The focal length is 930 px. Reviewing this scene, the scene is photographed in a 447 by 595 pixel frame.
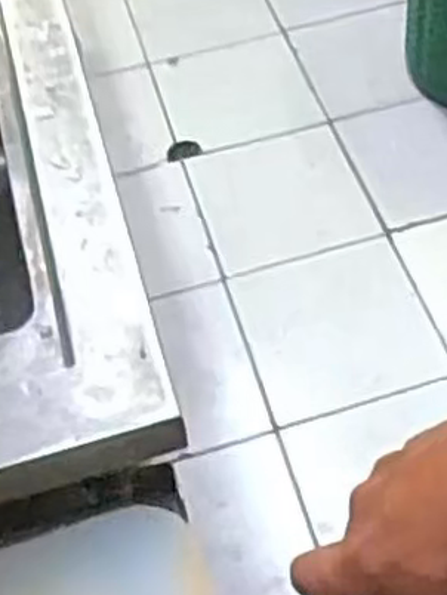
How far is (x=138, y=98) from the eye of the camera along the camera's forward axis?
1.885 meters

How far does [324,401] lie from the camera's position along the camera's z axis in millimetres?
1503

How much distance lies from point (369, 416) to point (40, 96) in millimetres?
886

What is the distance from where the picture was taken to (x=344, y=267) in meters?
1.612

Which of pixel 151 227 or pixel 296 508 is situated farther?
pixel 151 227

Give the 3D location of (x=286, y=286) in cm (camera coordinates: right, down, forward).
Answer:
(10.8, -2.0, 160.4)

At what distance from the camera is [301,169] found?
1709mm

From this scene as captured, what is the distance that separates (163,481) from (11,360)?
11.5cm

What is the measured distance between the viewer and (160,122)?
1.840 meters

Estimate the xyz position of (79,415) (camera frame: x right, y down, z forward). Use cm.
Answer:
(-7.6, 6.1, 50.3)

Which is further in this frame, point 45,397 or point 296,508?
point 296,508

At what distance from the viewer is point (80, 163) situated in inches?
24.06

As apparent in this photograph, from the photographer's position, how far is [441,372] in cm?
146.9

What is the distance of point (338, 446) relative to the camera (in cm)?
137.8

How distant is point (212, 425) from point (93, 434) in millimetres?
960

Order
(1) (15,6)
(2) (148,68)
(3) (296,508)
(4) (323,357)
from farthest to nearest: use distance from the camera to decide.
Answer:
(2) (148,68)
(4) (323,357)
(3) (296,508)
(1) (15,6)

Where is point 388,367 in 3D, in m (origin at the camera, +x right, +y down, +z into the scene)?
(0.264, 0.112, 1.505)

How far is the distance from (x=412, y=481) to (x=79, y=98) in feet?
1.239

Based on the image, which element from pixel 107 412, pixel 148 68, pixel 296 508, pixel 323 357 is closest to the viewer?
pixel 107 412

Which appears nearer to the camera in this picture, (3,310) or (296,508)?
(3,310)

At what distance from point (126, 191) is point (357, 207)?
0.427m

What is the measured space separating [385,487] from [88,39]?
5.401ft

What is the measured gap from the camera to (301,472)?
136.3 cm
